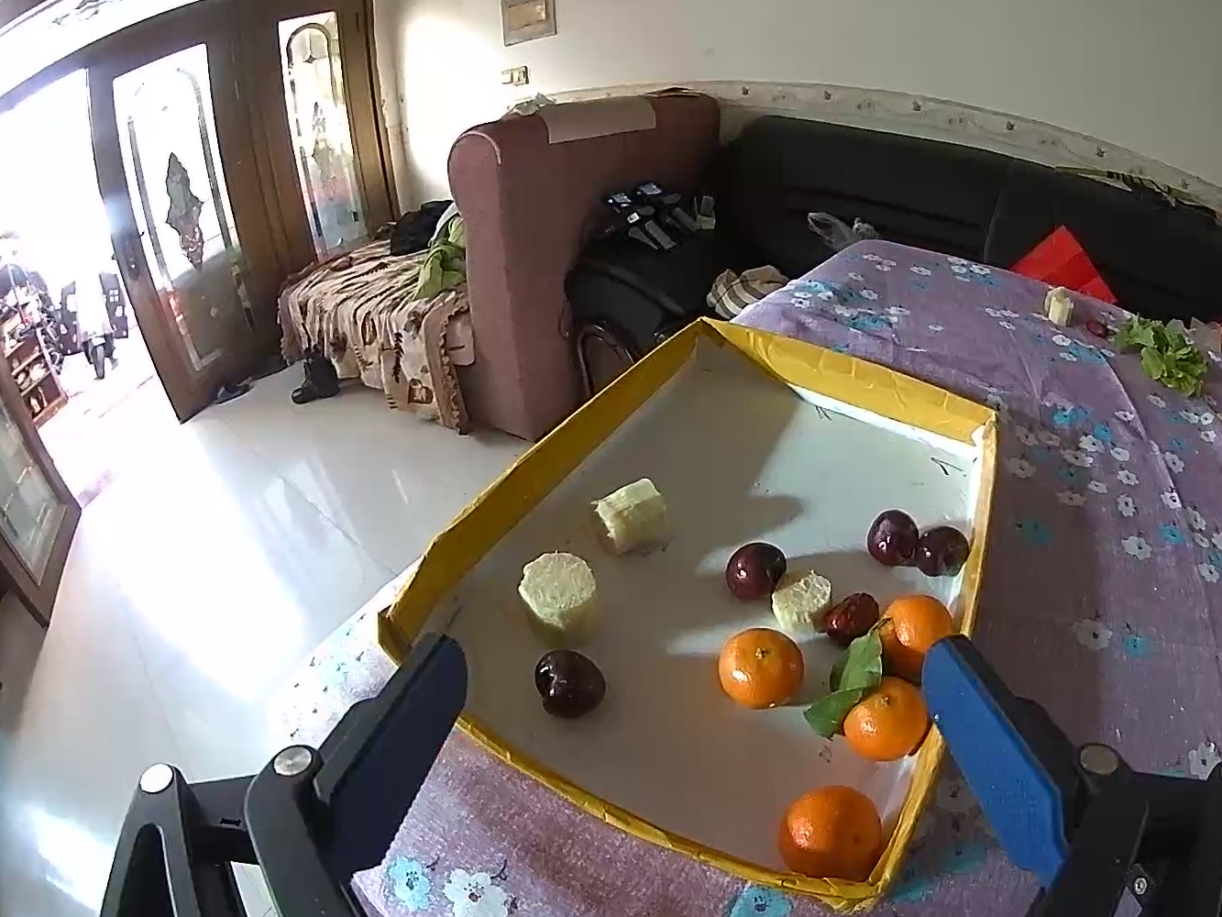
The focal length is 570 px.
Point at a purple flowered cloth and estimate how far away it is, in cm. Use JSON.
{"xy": [1175, 602], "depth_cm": 25.4}
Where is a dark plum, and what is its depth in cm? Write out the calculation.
Position in the image: (753, 573)
Edges: (736, 596), (771, 545)
Apparent size = sqrt((771 - 736)^2 + (596 - 545)^2) = 62 px
Actual size ≈ 2.9 cm
Distance = focal length * actual size / apparent size = 570 * 2.9 / 62 = 26.7 cm
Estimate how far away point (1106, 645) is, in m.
0.240
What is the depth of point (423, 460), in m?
1.575
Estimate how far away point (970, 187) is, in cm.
124.7
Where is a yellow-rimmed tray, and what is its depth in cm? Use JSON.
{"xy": [768, 436], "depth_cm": 36.6}
